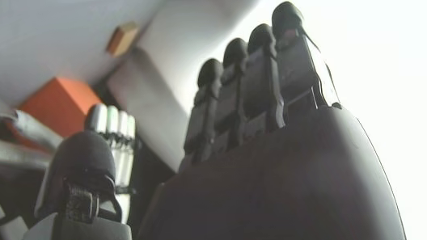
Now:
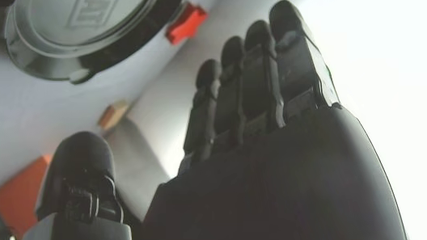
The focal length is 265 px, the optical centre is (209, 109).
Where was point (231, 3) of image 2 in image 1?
out of view
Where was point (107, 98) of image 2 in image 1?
[115, 18]
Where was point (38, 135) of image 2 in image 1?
[43, 54]
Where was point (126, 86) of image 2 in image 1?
[135, 2]
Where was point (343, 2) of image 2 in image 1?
out of view
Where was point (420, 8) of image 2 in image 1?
out of view
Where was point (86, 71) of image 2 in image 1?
out of view
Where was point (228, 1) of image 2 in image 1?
out of view
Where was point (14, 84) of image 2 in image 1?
out of view
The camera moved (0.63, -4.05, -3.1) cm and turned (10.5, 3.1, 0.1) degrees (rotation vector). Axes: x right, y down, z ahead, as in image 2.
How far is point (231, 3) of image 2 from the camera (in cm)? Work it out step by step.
In image 1: out of view, so can't triangulate
Estimated depth ≈ 36.8 cm
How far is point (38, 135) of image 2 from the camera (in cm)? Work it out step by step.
In image 1: (43, 54)
Lens distortion: small
Corrected for the turn = (43, 54) rotated by (-10.5, -3.1, -0.1) degrees = (26, 103)
Disparity in y = 103 − 135 = -32 px
Pixels from centre = 103 − 109 = -6 px
Depth = (focal length × move down − pixels from centre × move ahead) / disparity = (265 × (-4.05) − (-6) × (-3.1)) / (-32) = (-1073.25 − 18.6) / (-32) = -1091.85 / (-32) = 34.1 cm
